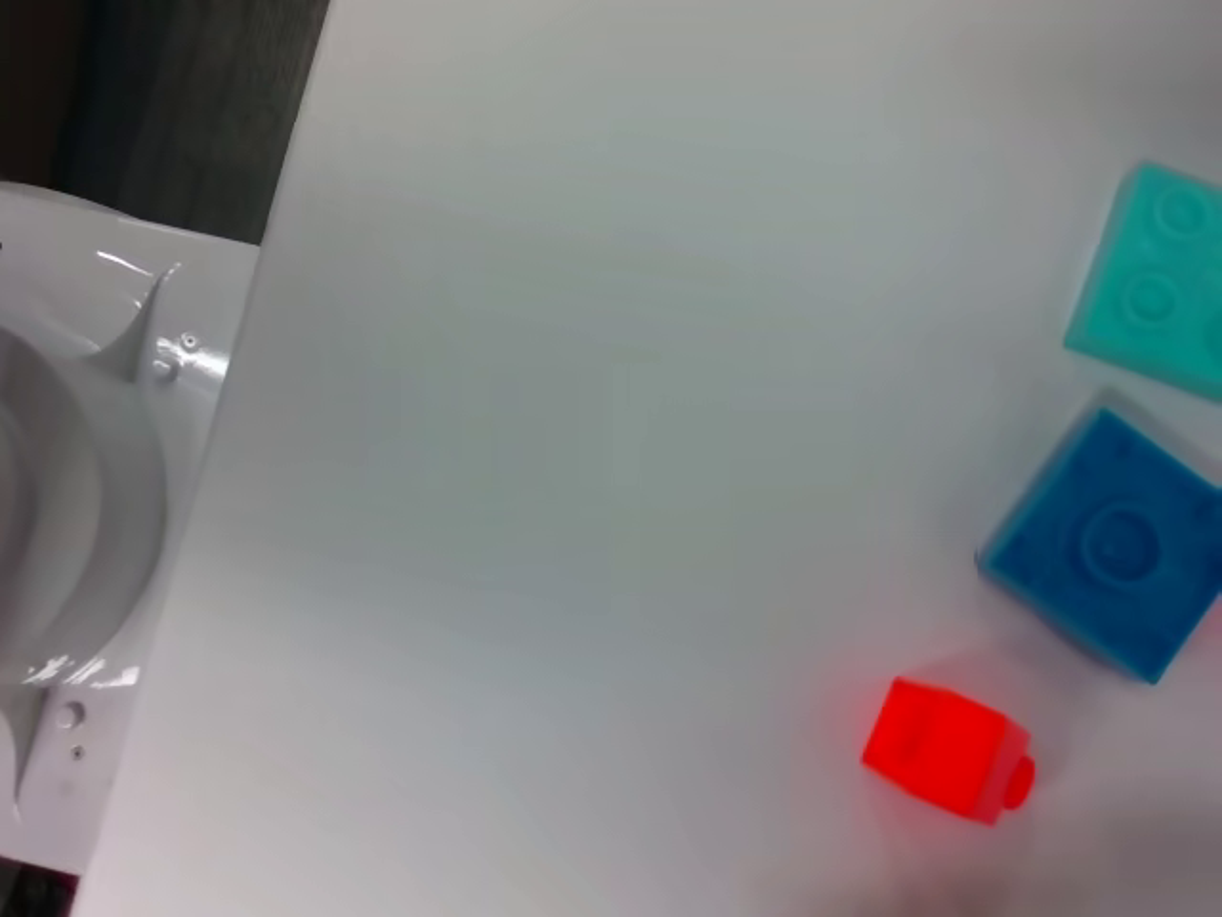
[request] How wide does the red block at pixel (946, 751) measure?
[reply] 16 mm
[request] What's the range from the camera to the red block at pixel (946, 751)?
A: 90 mm
B: 162 mm
[reply] B
[request] Find the distance between the blue block at pixel (1104, 564) and the red block at pixel (946, 751).
A: 46 mm
B: 21 mm
[reply] A
[request] Range to the blue block at pixel (1104, 564)?
A: 57 mm
B: 31 mm
C: 185 mm
D: 102 mm
[reply] C
